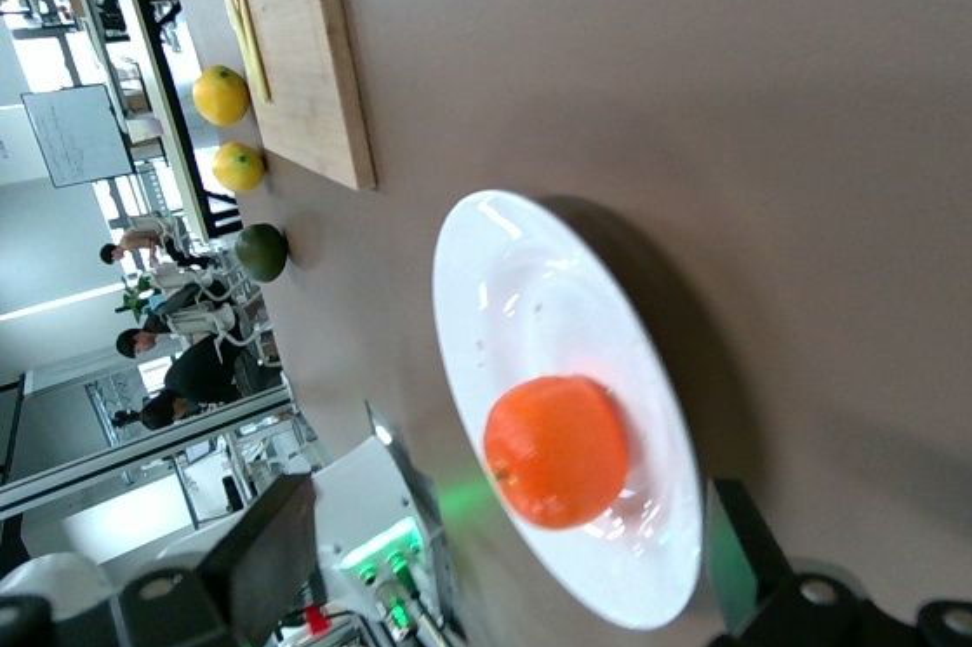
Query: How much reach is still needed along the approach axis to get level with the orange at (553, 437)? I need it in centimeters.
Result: Close to 14.3 centimeters.
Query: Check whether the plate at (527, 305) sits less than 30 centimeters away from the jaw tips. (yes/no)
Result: Yes
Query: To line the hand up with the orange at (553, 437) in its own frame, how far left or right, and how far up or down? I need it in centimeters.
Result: The gripper should go 0.9 centimeters right and 4.4 centimeters down.
